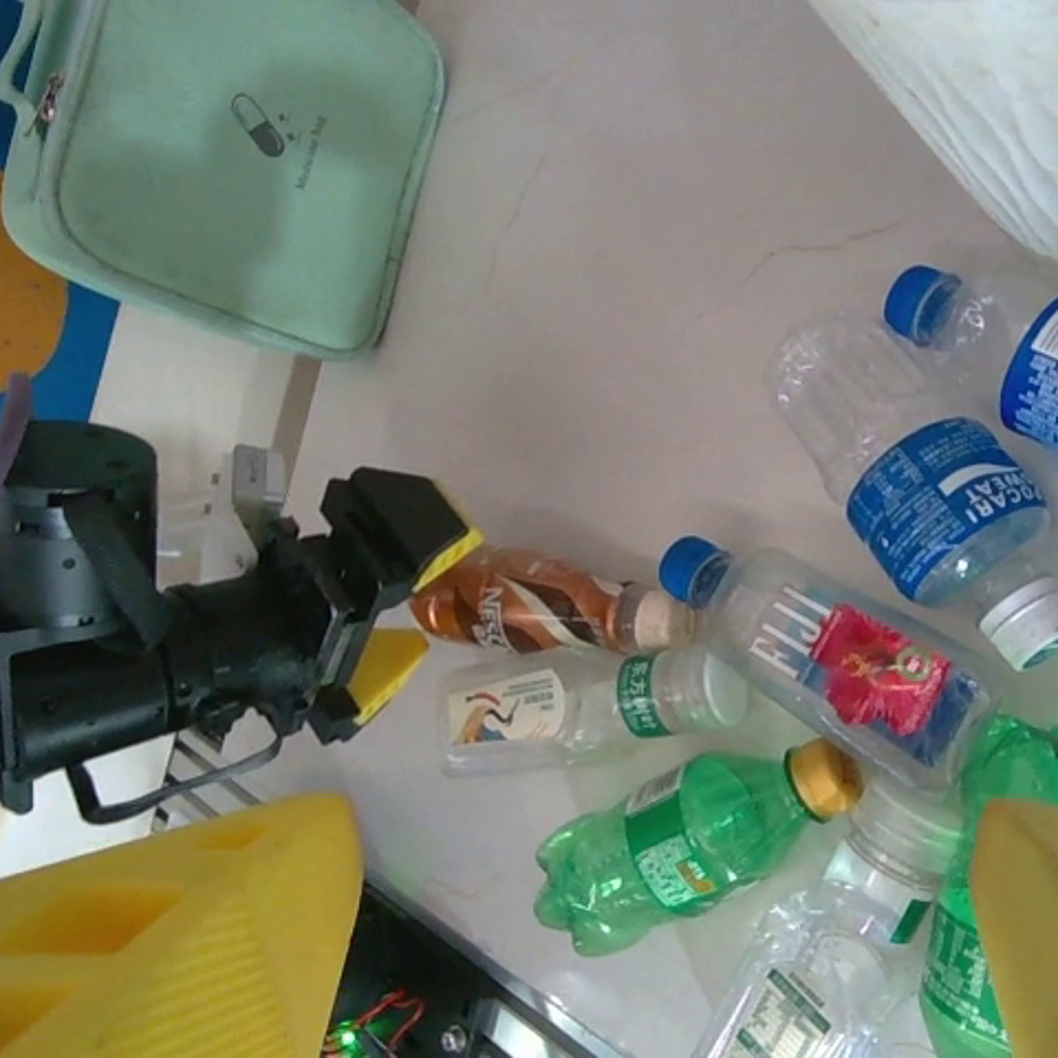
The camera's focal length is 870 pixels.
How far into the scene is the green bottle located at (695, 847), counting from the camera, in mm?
Roughly 348 mm from the viewpoint.

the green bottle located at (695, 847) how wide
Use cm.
It's about 5.6 cm across.

